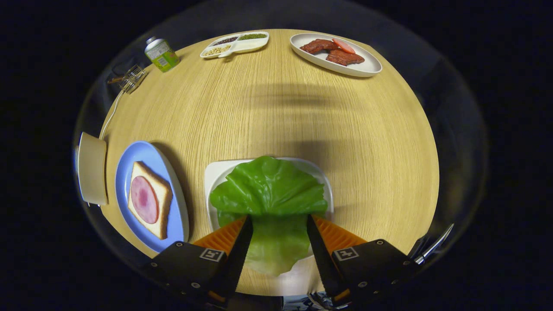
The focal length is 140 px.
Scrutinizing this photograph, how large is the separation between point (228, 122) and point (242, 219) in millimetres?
139

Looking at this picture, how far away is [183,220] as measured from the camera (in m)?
0.127

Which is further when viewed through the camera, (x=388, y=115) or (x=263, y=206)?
(x=388, y=115)

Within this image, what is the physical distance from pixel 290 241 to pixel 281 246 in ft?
0.039

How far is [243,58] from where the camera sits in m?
0.200

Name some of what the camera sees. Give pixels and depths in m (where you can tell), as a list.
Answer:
- white tray (212, 172): 0.157 m
- green can (161, 54)
- metal utensil (433, 246)
- green lettuce leaf (268, 189): 0.138 m
- white cable (118, 103)
- beige toaster (91, 168)

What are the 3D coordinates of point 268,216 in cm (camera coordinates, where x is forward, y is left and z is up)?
(13.6, 1.2, -6.5)

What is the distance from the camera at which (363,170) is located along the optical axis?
0.536 ft

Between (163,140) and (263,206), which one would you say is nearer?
(263,206)

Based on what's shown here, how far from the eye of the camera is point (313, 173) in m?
0.153

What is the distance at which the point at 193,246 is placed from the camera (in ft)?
0.213

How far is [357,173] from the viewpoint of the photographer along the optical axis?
163mm

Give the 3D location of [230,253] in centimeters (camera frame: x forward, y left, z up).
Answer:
(7.3, 3.4, -7.2)

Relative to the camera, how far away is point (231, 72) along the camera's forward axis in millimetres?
193

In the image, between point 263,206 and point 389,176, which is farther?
point 389,176

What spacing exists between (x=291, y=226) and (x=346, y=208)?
7.6cm

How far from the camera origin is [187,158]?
169 millimetres

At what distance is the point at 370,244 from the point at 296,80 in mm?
241
